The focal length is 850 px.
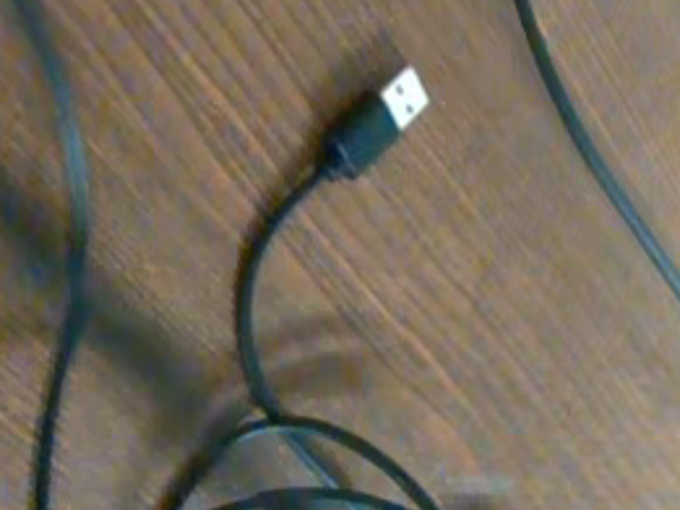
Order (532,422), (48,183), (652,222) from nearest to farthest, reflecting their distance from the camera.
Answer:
(48,183) < (532,422) < (652,222)

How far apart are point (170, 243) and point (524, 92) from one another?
11.1 cm

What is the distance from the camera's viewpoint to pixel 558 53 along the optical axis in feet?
0.800

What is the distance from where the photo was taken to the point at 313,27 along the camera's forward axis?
0.208m

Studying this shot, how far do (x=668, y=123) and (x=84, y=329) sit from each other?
0.616 feet

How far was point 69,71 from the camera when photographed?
18.2 cm

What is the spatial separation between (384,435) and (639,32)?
0.149 metres

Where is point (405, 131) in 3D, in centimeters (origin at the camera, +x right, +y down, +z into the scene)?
(1.7, -3.2, 21.8)

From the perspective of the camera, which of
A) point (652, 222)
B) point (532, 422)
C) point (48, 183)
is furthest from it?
point (652, 222)

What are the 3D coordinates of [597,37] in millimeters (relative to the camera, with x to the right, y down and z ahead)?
(79, -66, 251)

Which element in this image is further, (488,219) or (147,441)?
(488,219)

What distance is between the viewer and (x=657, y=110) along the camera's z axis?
262 millimetres

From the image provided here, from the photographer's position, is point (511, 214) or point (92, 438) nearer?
point (92, 438)

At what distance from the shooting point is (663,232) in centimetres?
26.3

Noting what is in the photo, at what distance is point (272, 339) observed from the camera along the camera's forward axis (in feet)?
0.662

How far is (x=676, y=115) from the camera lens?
26.6cm

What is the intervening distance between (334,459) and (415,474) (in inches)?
0.97

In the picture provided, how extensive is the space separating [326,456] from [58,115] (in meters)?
0.100

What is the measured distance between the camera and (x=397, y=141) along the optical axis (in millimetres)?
218

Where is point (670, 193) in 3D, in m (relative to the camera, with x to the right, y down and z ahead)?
(0.106, -0.020, 0.264)

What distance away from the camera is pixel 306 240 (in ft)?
0.677

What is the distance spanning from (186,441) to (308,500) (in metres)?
0.034

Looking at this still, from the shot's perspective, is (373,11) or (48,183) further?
(373,11)
